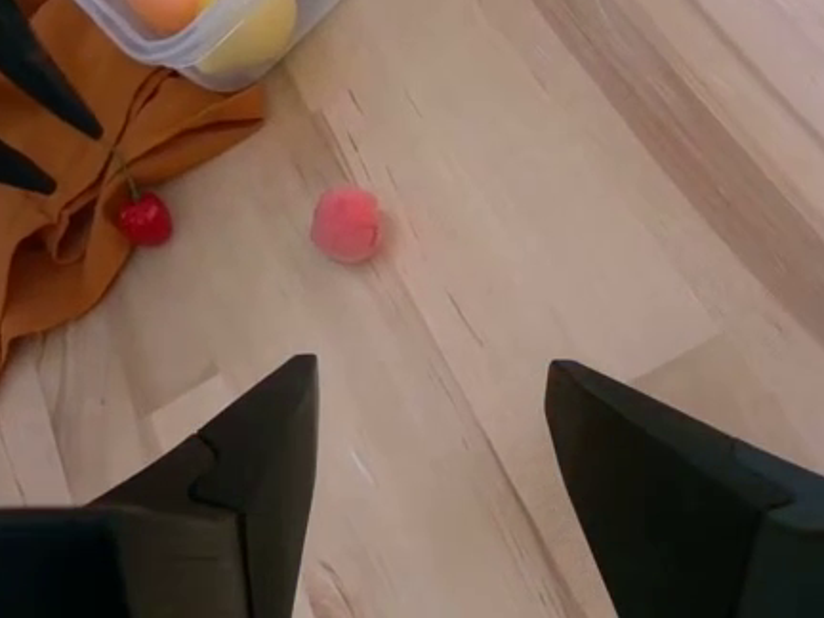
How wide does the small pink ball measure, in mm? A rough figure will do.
29 mm.

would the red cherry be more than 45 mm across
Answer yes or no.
No.

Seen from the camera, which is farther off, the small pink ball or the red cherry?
The red cherry.

